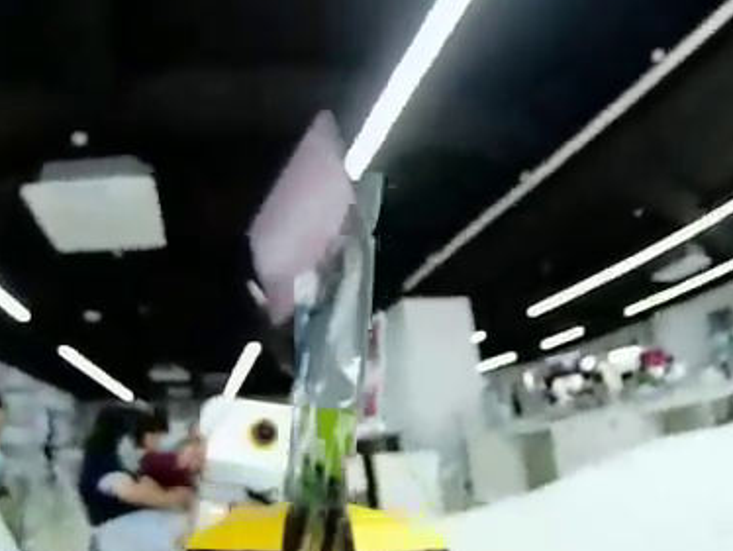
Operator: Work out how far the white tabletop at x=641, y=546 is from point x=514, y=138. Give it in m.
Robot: 3.05 m
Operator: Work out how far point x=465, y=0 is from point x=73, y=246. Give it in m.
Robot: 3.16 m
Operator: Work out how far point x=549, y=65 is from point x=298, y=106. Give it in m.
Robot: 1.64 m
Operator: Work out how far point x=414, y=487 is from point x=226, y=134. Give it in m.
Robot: 2.41 m
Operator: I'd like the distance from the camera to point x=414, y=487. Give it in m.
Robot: 1.99 m
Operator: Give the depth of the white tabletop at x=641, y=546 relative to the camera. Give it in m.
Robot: 0.29 m
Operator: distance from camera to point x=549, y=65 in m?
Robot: 2.27 m
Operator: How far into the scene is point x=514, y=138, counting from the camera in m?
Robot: 2.91 m
